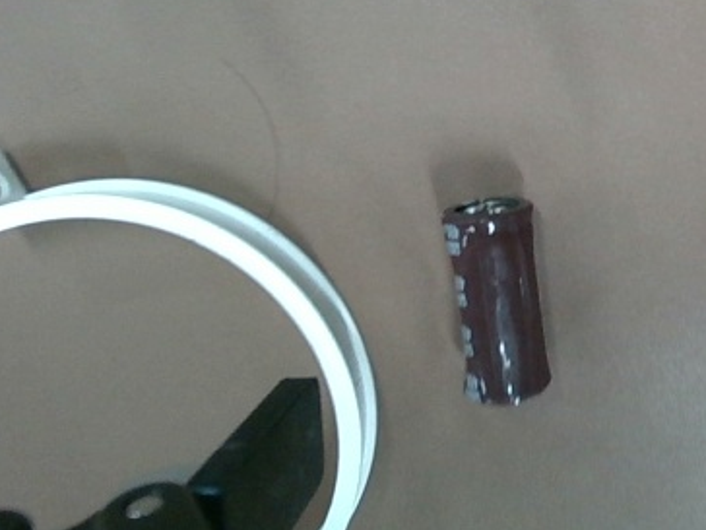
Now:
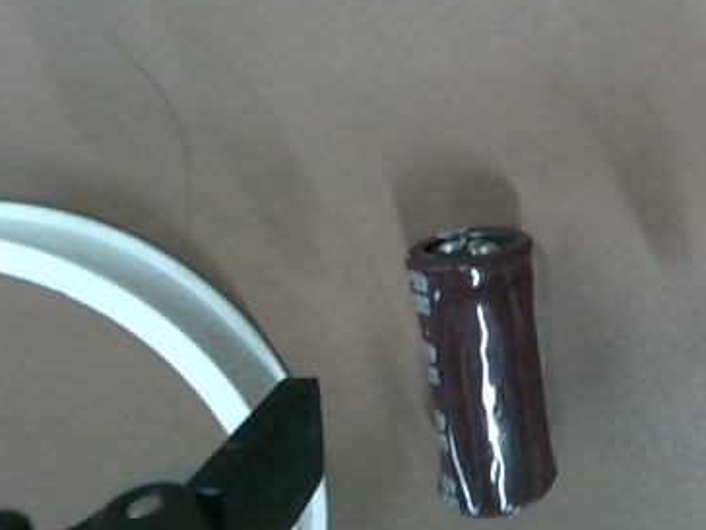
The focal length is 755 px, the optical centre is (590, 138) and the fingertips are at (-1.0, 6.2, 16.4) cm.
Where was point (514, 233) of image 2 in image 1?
[519, 201]
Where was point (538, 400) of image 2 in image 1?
[537, 323]
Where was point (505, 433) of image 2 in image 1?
[512, 347]
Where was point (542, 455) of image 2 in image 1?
[539, 363]
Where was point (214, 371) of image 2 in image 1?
[301, 299]
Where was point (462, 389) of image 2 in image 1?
[482, 311]
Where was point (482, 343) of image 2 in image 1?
[496, 278]
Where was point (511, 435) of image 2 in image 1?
[517, 348]
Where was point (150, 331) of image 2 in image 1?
[257, 268]
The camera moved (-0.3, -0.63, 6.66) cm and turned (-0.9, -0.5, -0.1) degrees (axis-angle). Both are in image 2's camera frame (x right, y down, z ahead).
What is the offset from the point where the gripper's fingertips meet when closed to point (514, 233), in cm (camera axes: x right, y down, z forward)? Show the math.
Same point in image 1: (519, 201)
Lens distortion: small
Without the rotation = (519, 201) rotated by (0.9, 0.5, 0.1) degrees = (526, 189)
Parallax in y = 189 - 233 = -44 px
Pixels from centre = 189 - 138 = 51 px
Depth = (focal length * move down - pixels from centre * move ahead) / parallax = (755 * (-0.63) - 51 * 6.66) / (-44) = (-475.65 - 339.66) / (-44) = -815.31 / (-44) = 18.5 cm
Right of the camera = (x - centre x) * depth / focal length = (514 - 590) * 18.5 / 755 = -1.9 cm
Down from the camera = (y - centre y) * depth / focal length = (233 - 138) * 18.5 / 755 = 2.3 cm
From the fingertips = (right, down, depth) - fingertips = (-1.9, 2.3, 18.5) - (-1.0, 6.2, 16.4) = (-0.9, -3.9, 2.1) cm
Between the fingers? no
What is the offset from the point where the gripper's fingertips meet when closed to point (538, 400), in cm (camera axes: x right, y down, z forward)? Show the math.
Same point in image 1: (537, 323)
Lens distortion: small
Without the rotation = (537, 323) rotated by (0.9, 0.5, 0.1) degrees = (543, 310)
Parallax in y = 310 - 400 = -90 px
Pixels from centre = 310 - 138 = 172 px
Depth = (focal length * move down - pixels from centre * move ahead) / parallax = (755 * (-0.63) - 172 * 6.66) / (-90) = (-475.65 - 1145.52) / (-90) = -1621.17 / (-90) = 18.0 cm
Right of the camera = (x - centre x) * depth / focal length = (538 - 590) * 18.0 / 755 = -1.2 cm
Down from the camera = (y - centre y) * depth / focal length = (400 - 138) * 18.0 / 755 = 6.2 cm
From the fingertips = (right, down, depth) - fingertips = (-1.2, 6.2, 18.0) - (-1.0, 6.2, 16.4) = (-0.2, 0.0, 1.6) cm
Between the fingers? no
